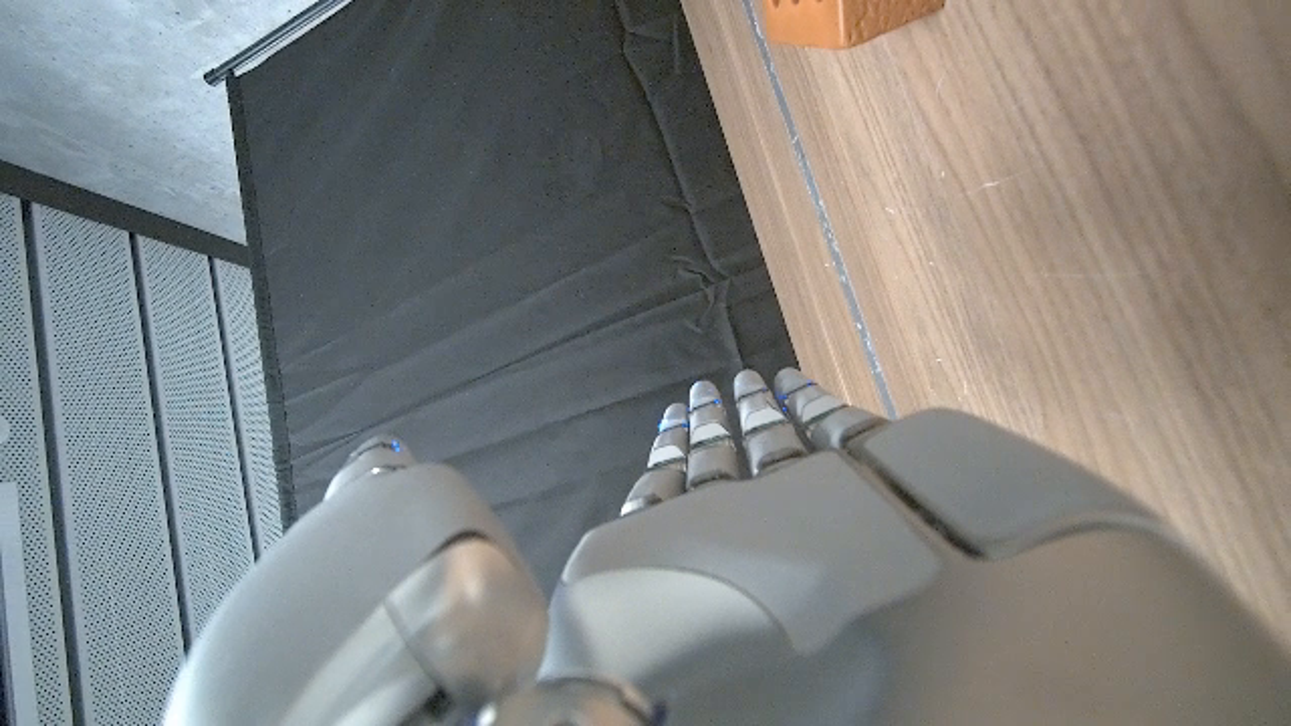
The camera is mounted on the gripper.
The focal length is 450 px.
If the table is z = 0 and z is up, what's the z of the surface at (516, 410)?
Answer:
Around 40.4 centimeters.
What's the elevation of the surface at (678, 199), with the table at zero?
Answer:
Around 9.1 centimeters.
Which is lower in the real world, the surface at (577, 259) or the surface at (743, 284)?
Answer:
The surface at (743, 284).
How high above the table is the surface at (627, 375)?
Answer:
Around 22.8 centimeters.
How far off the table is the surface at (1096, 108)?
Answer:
Around 0.0 centimeters.
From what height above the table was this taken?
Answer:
Around 12.5 centimeters.
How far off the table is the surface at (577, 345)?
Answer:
Around 28.9 centimeters.
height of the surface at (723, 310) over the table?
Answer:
Around 7.5 centimeters.
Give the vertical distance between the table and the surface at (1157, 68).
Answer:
Around 0.0 centimeters.
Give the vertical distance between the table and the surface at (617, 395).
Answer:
Around 25.0 centimeters.
